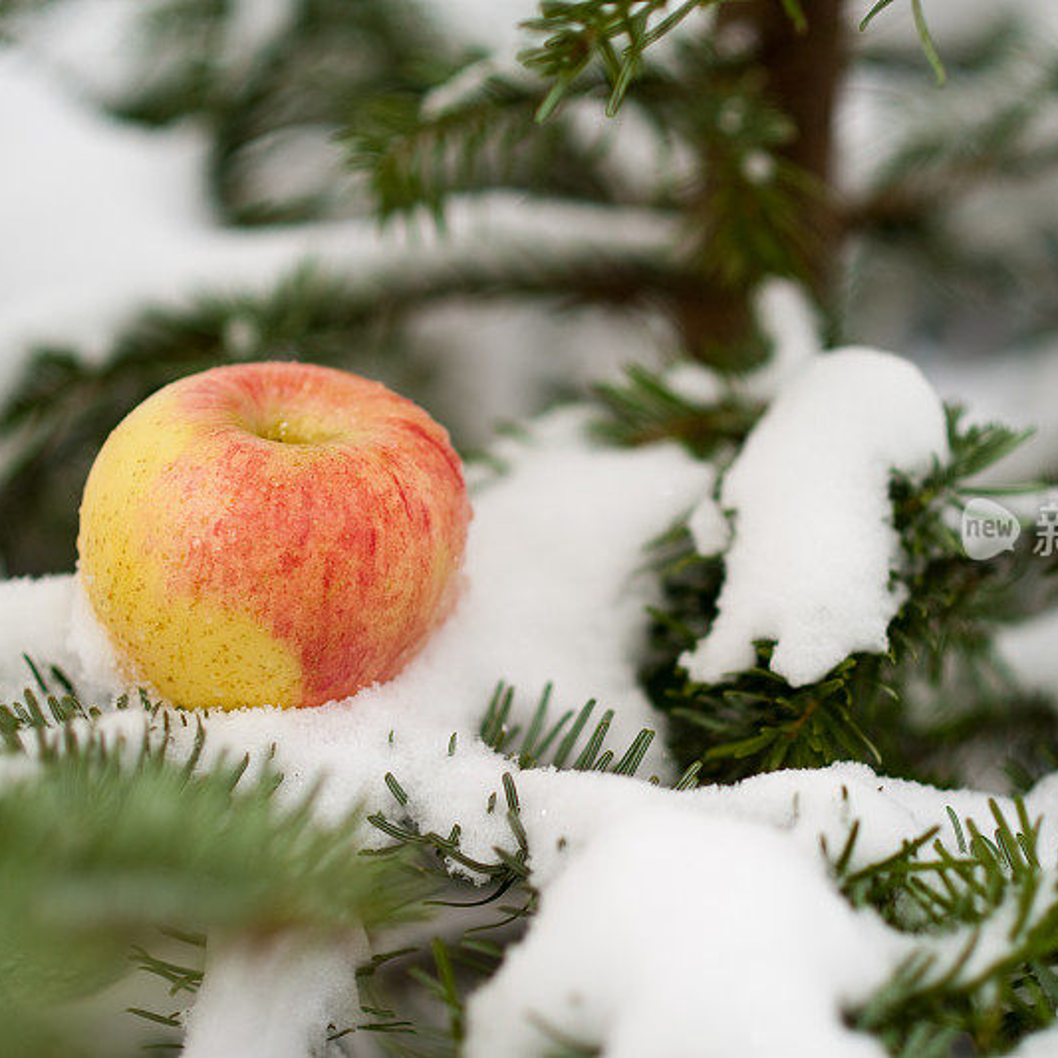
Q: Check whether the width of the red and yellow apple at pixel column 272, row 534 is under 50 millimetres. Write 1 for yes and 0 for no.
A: 0
